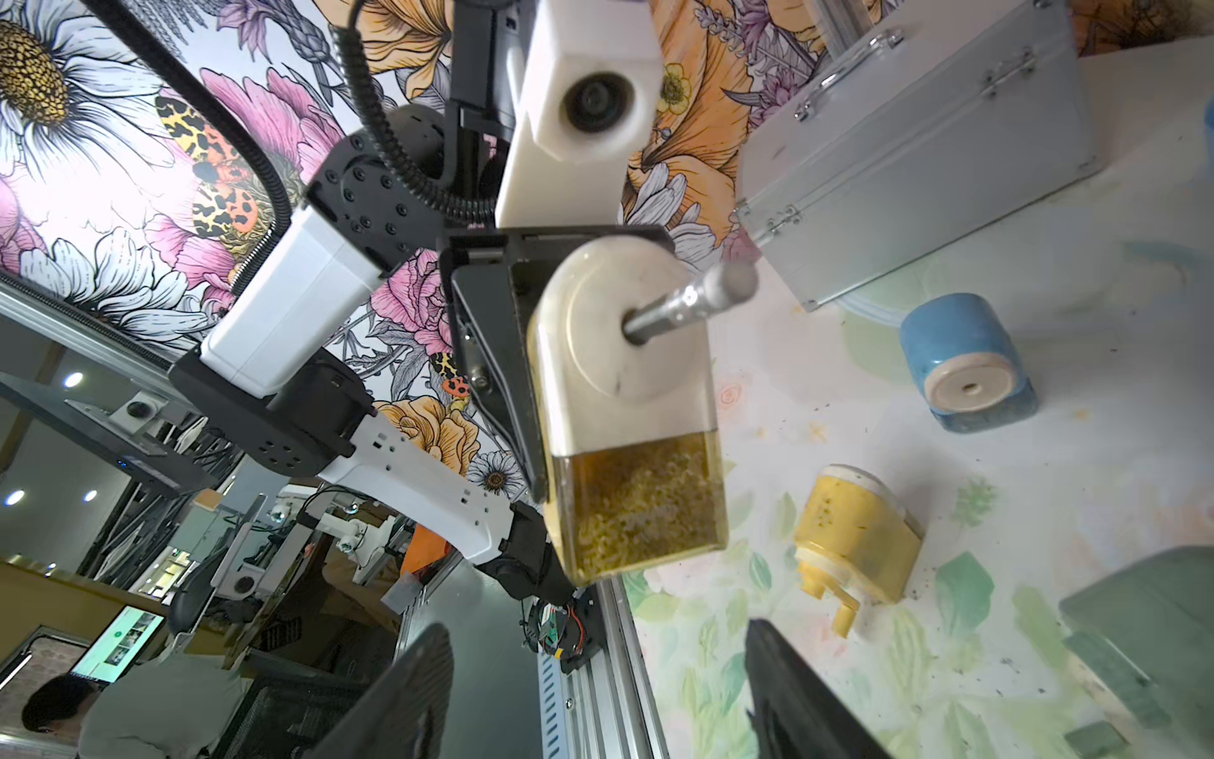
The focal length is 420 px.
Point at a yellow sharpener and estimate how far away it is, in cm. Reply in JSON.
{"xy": [857, 539], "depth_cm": 28.1}
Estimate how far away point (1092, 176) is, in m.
0.354
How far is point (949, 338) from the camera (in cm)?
29.2
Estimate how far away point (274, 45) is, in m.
0.514
